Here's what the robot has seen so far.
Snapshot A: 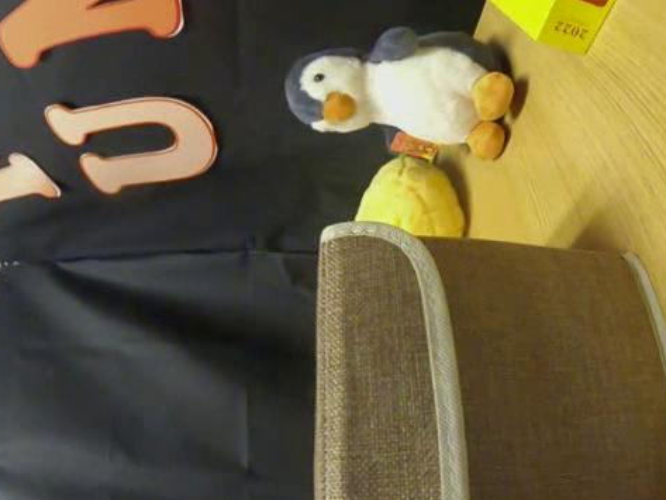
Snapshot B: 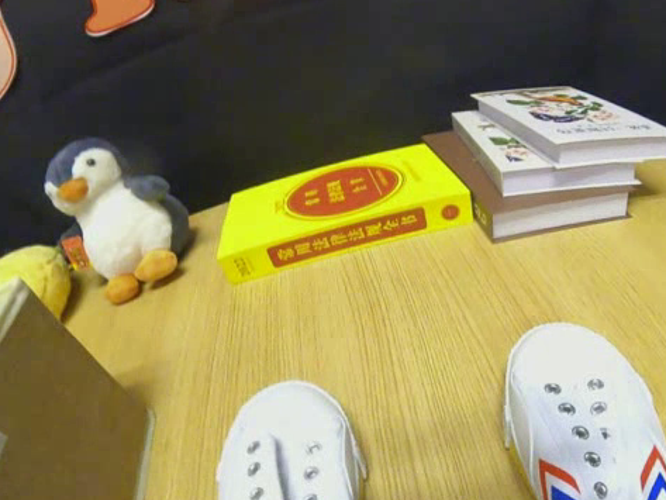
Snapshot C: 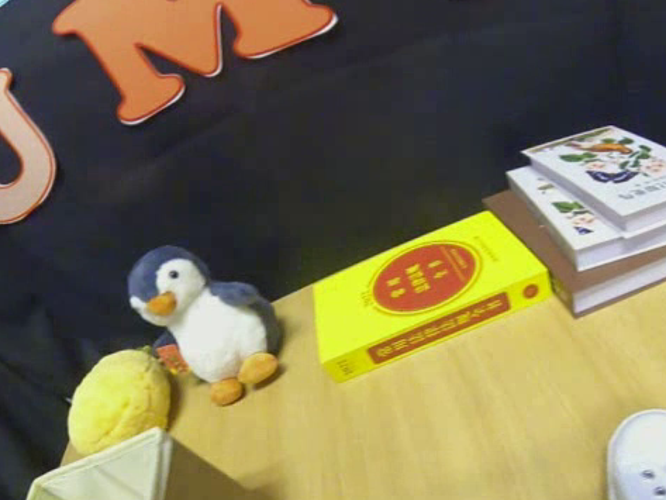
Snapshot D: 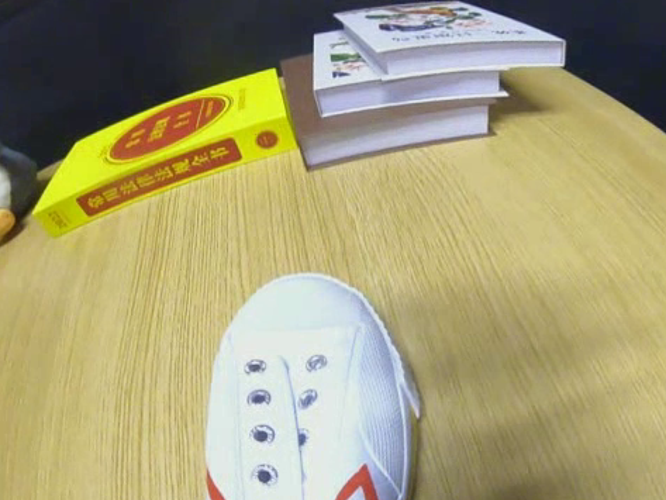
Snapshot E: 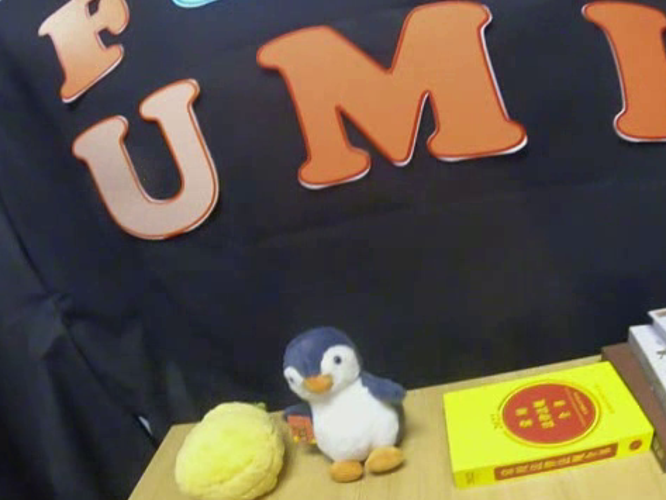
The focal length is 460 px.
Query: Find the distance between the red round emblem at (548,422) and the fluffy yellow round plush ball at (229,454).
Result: Close to 423 mm.
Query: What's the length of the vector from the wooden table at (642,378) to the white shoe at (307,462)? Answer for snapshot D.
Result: Around 177 mm, point to point.
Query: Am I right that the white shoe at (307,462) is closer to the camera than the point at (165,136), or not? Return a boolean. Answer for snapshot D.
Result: true
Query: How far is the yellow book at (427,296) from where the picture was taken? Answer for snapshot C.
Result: Estimated at 497 mm.
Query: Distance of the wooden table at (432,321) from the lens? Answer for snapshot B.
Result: Roughly 352 mm.
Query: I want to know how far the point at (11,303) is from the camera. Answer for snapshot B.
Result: 239 mm from the camera.
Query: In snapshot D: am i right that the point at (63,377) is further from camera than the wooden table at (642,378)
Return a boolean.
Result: true
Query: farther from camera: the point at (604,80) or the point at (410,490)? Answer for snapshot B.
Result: That's the point at (604,80).
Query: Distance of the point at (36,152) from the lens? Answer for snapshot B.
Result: 729 mm from the camera.
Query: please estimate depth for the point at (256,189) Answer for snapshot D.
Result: I'd say 376 mm.
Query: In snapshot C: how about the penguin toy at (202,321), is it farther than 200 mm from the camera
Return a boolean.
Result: true
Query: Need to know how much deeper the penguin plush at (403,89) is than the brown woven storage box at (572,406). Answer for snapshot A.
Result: The penguin plush at (403,89) sits 245 mm further back.
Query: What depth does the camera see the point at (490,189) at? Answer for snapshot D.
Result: The point at (490,189) sits about 325 mm away.
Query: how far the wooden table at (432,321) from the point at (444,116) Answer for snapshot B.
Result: Roughly 501 mm in a straight line.
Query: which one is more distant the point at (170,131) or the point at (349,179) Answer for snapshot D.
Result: The point at (170,131), it's more distant.
